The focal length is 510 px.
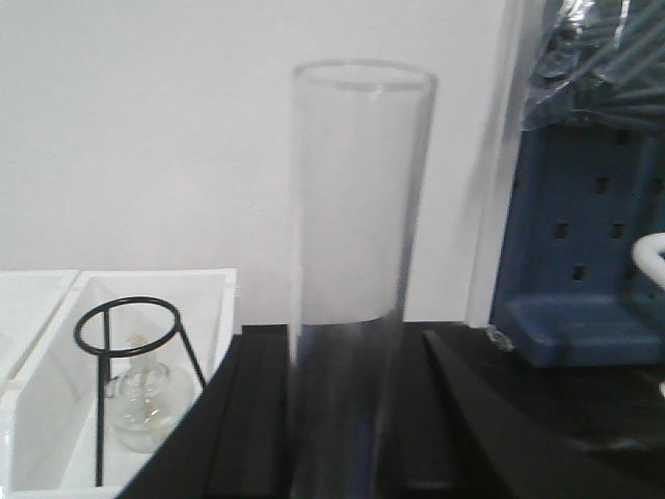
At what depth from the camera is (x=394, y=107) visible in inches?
3.28

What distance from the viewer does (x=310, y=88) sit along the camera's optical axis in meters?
0.083

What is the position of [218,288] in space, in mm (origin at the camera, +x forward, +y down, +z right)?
(544, 57, -123)

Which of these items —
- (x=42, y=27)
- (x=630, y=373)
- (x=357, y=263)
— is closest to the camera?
(x=357, y=263)

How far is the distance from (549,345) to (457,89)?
297 millimetres

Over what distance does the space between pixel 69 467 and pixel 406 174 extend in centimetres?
46.0

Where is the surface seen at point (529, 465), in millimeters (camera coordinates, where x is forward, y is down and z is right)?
(67, 30, 25)

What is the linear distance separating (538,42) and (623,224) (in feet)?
0.783

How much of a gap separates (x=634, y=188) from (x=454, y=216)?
202 millimetres

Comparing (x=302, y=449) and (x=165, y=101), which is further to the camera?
(x=165, y=101)

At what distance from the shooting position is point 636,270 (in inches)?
25.17

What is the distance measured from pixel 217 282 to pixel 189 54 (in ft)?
0.769

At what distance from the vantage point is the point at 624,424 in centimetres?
52.5

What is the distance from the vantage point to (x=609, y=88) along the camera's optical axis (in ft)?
1.542

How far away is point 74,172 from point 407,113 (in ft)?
1.817

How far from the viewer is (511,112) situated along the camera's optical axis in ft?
1.860

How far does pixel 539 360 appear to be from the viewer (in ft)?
1.890

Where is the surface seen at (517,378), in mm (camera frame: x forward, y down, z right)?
(584, 163, 206)

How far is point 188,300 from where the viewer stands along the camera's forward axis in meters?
0.542

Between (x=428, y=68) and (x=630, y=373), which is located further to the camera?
(x=630, y=373)

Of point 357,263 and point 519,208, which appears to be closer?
point 357,263

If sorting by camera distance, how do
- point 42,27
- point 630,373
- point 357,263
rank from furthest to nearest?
point 630,373, point 42,27, point 357,263

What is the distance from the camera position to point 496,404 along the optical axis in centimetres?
8.4
